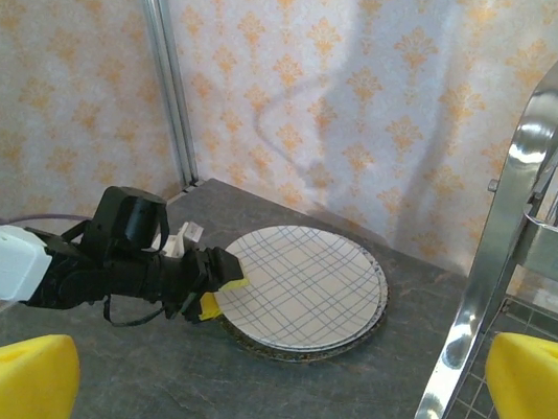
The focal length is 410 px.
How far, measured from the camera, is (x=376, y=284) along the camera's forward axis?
2.051 feet

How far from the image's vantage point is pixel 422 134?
0.591 meters

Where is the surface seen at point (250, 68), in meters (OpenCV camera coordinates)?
(-0.051, -0.253, 0.725)

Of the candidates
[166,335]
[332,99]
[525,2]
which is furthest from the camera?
[332,99]

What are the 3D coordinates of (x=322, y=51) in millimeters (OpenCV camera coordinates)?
(67, -243, 623)

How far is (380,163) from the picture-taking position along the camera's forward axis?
2.165ft

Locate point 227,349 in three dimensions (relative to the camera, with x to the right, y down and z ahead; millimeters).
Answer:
(-73, 196, 577)

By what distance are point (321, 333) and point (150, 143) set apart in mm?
551

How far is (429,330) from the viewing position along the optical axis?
0.586 metres

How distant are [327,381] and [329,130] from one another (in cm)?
39.1

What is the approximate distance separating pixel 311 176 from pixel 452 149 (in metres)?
0.266

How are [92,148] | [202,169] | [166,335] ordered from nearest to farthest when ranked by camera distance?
[166,335] → [92,148] → [202,169]

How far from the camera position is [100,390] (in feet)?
1.758

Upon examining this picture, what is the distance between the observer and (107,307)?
465 millimetres

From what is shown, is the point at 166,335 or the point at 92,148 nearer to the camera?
the point at 166,335

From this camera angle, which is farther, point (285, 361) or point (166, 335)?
point (166, 335)

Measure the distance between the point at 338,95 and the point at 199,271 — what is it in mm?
350

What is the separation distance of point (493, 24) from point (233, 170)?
0.570 m

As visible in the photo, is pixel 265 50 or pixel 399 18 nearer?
pixel 399 18

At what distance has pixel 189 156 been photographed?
93.8 centimetres

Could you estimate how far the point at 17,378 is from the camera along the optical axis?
0.074 m

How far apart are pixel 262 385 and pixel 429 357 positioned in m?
0.227

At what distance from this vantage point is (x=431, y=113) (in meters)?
0.568
